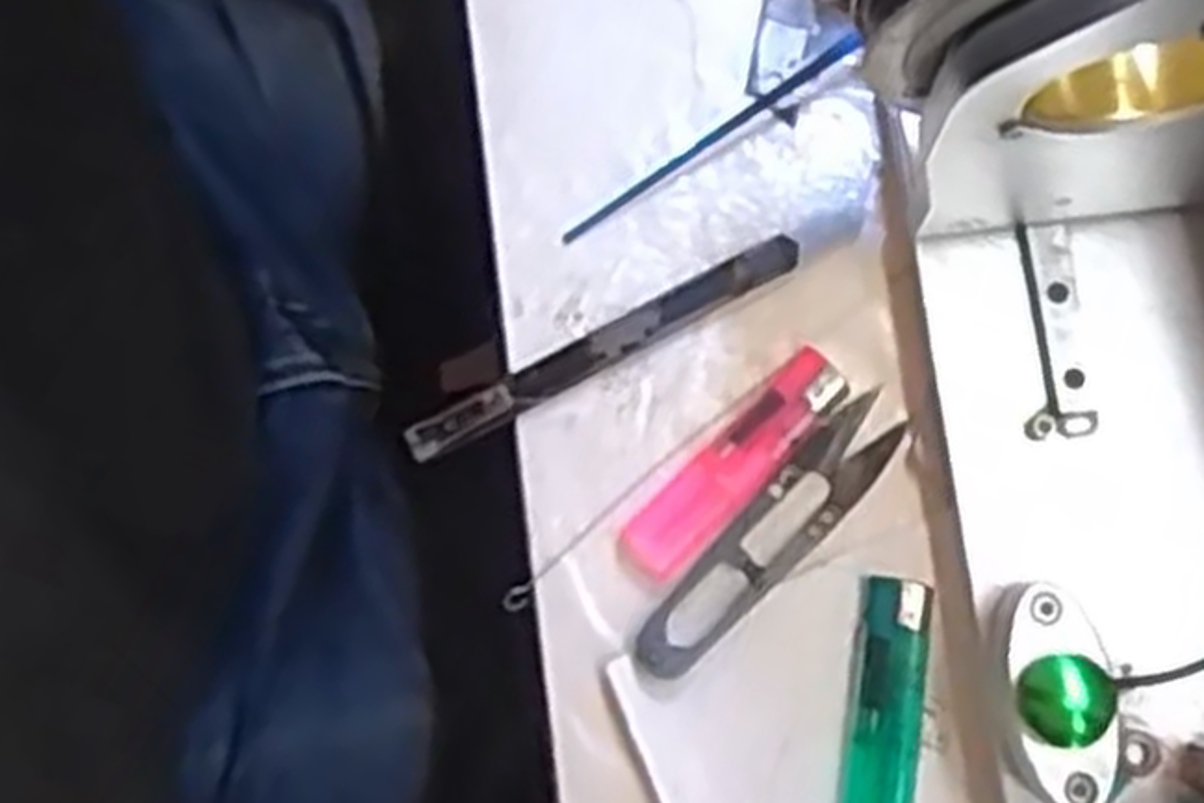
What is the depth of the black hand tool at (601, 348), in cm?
44.3
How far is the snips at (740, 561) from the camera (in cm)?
43.1
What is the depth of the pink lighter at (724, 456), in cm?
43.3
